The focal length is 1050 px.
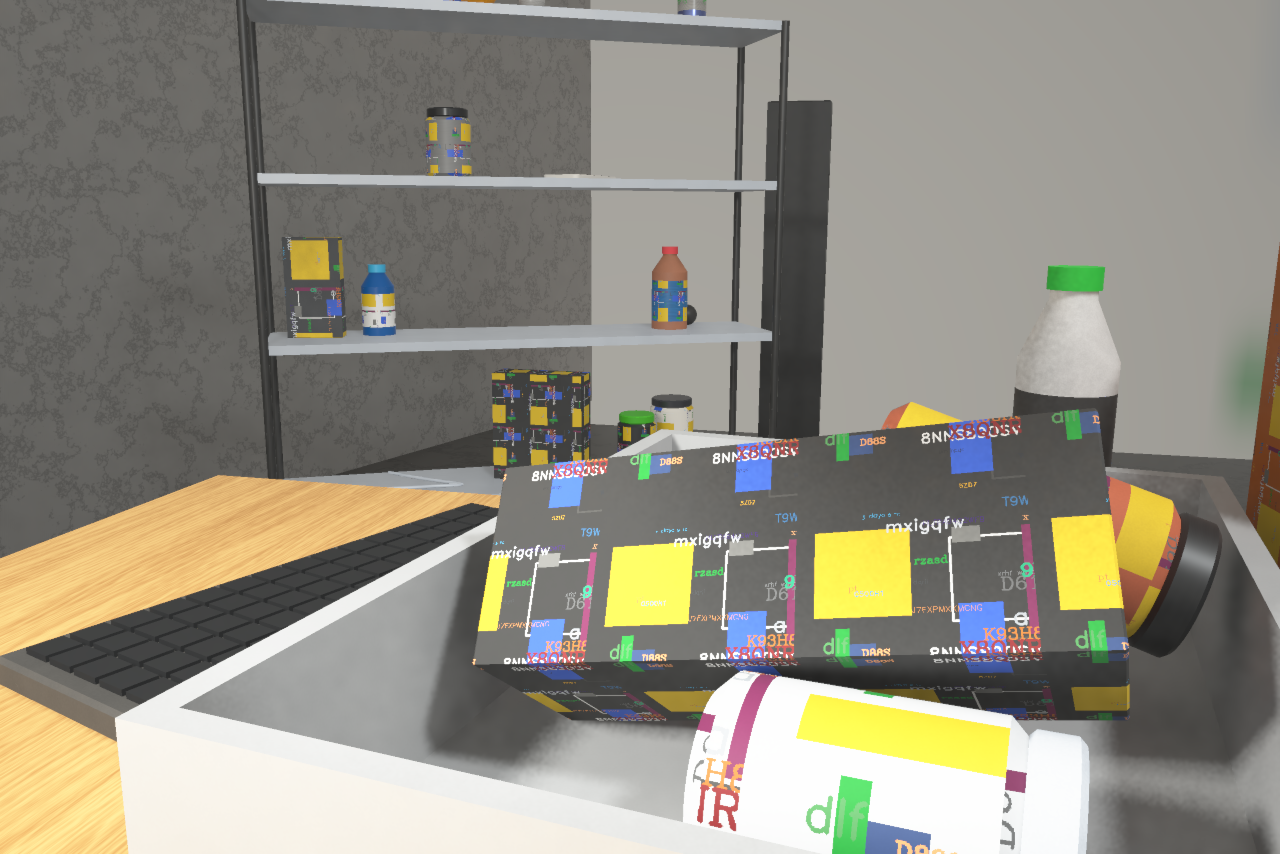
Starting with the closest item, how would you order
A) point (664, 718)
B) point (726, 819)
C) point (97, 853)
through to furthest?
point (726, 819) → point (97, 853) → point (664, 718)

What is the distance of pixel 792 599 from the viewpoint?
1.066ft

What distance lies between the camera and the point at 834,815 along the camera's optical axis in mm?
276

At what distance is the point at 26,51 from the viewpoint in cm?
297.3

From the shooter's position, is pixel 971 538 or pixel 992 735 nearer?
pixel 992 735

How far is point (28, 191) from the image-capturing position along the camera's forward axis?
9.900ft

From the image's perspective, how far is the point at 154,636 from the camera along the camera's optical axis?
466mm

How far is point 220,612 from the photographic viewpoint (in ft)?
1.622

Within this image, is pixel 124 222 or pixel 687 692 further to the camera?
pixel 124 222

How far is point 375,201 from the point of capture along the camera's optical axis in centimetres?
424.4

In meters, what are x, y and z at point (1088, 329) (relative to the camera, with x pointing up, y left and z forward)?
(0.054, -0.249, 0.581)

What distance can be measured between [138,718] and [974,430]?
25.2 centimetres

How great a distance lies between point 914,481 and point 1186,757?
0.174 metres

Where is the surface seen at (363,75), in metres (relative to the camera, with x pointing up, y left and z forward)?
(1.380, 1.086, 4.117)

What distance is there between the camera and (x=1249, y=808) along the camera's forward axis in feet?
1.156

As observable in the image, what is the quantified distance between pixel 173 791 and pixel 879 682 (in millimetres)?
205

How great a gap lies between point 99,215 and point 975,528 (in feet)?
11.348
